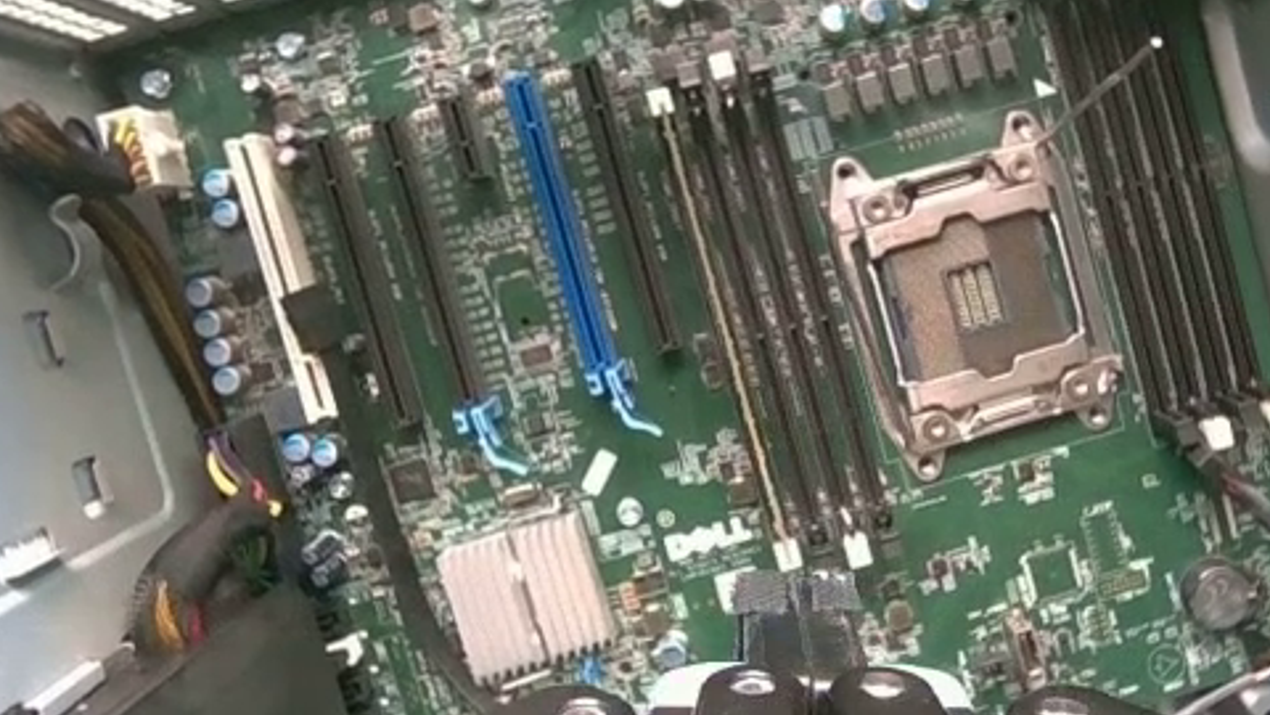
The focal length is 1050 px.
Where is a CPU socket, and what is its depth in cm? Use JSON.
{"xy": [969, 271], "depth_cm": 32.4}
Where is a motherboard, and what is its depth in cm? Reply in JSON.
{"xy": [787, 226], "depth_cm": 32.1}
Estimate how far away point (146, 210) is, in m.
0.305
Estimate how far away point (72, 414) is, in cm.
26.0
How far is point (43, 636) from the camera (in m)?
0.227
